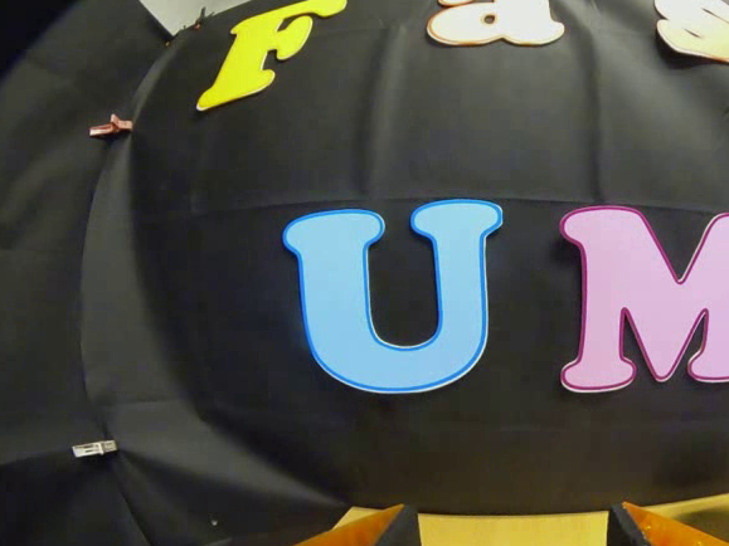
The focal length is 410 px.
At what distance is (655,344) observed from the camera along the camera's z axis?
0.37 metres

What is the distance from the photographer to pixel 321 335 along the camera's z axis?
1.699 ft

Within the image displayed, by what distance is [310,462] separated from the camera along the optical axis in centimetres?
55.7

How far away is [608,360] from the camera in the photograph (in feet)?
1.29

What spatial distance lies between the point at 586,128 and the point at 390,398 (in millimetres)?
452

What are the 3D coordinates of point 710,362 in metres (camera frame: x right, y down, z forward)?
(0.415, 0.117, 0.344)

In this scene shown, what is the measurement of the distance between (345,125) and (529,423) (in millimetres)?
499

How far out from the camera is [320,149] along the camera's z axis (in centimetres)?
51.9

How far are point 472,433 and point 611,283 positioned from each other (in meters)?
0.28

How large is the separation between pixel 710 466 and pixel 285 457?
658mm

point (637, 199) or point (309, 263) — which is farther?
point (309, 263)

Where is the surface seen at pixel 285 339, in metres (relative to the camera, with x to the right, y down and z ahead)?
(-0.112, 0.097, 0.544)

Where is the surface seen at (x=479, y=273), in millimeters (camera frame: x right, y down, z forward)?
(130, 0, 446)

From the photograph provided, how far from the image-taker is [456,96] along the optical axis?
1.494 ft

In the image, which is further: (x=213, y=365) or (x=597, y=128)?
(x=213, y=365)

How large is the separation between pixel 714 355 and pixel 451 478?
0.41 metres

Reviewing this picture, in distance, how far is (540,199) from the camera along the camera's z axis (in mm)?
420

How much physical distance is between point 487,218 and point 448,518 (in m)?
0.50

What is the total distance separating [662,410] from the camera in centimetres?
37.3

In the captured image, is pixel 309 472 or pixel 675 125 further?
pixel 309 472

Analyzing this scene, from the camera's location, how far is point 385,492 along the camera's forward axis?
52.2 centimetres
